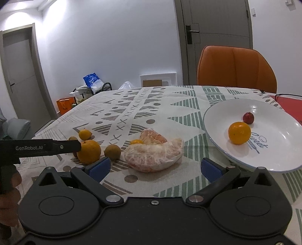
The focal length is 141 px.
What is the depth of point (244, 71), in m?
0.618
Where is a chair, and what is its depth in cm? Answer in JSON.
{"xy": [235, 68], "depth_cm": 63.5}
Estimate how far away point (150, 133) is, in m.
0.241
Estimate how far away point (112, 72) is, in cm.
179.6
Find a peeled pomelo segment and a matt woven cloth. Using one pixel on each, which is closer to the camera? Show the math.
Peeled pomelo segment: pixel (154, 155), depth ≈ 19.1 cm
Matt woven cloth: pixel (162, 105), depth ≈ 36.6 cm
Depths: 19.1 < 36.6
Closer to the camera: peeled pomelo segment
